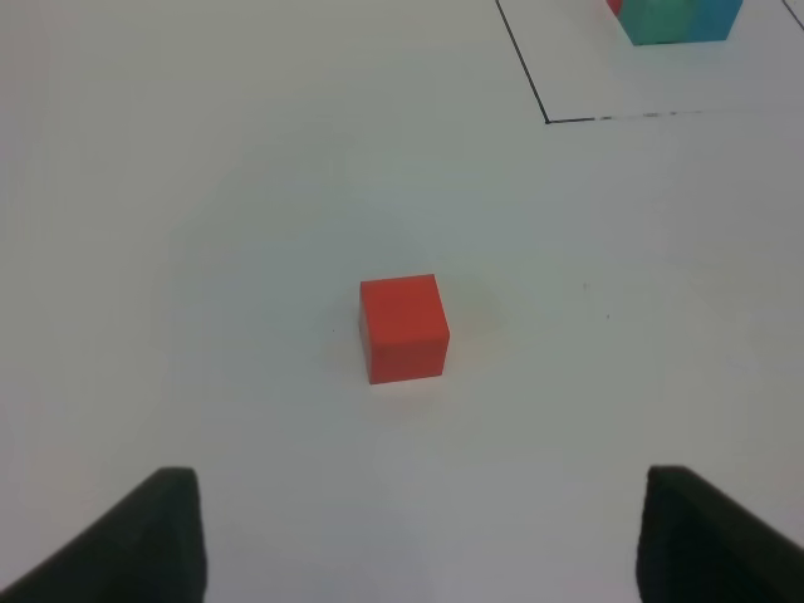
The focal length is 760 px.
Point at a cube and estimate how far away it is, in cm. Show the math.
Location: (402, 327)
Opposite edges: (398, 278), (411, 379)
Span in the image = √((411 − 398)² + (379 − 278)²) = 102 px
Real span ≈ 5.4 cm
Distance = focal length × real span ÷ span in the image = 760 × 5.4 ÷ 102 = 40.2 cm
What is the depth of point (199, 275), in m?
0.444
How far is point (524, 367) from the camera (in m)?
0.414
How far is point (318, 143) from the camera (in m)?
0.513
